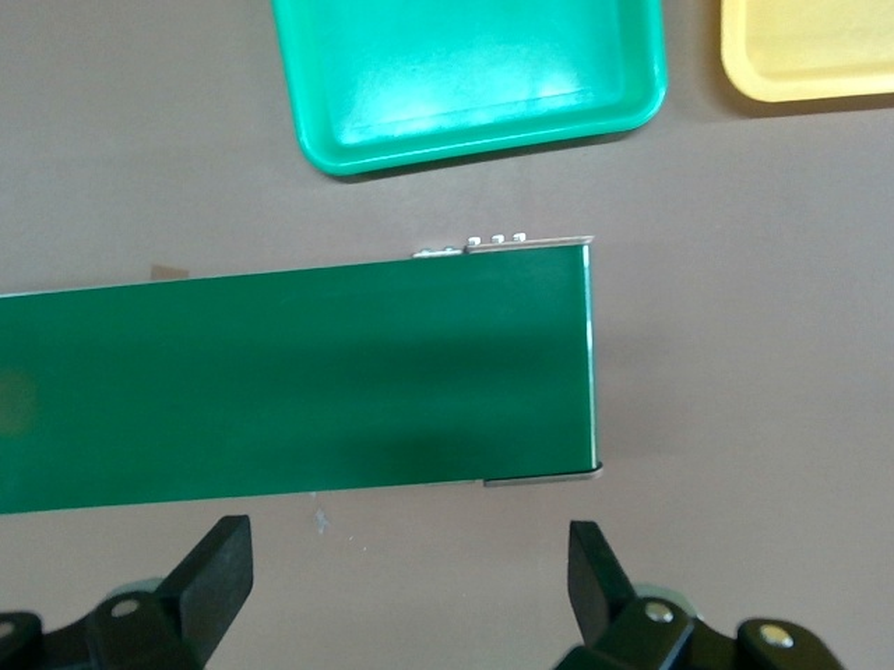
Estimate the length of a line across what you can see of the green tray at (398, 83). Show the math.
Real size ≈ 25.4 cm
Edges: (288, 87), (665, 87)
Size in pixels = 665 - 288 = 377 px
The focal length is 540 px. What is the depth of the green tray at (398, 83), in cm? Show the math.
Depth = focal length * real size / size in pixels = 540 * 25.4 / 377 = 36.4 cm
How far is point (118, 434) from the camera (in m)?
0.356
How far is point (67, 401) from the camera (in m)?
0.353
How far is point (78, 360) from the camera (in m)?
0.348
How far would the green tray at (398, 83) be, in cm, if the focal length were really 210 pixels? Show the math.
Depth = focal length * real size / size in pixels = 210 * 25.4 / 377 = 14.1 cm
